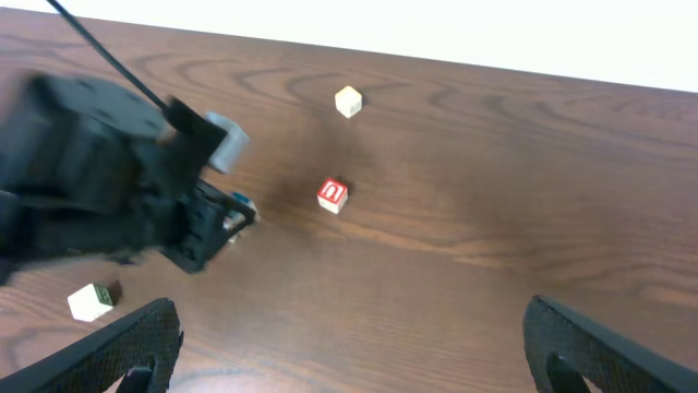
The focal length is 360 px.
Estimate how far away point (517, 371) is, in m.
0.39
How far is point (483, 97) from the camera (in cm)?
57.1
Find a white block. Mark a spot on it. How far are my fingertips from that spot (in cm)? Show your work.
Where the fingertips would meet: at (345, 324), depth ≈ 9.5 cm
White block: at (91, 304), depth ≈ 41.7 cm
Ahead = object depth − fingertip depth = 41.7 − 9.5 = 32.2 cm
Right of the fingertips ≈ -30.3 cm
Down from the fingertips ≈ 9.5 cm
Total distance = √(ahead² + right² + down²) = √(32.2² + (-30.3)² + 9.5²) = 45.2 cm
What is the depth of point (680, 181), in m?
0.49
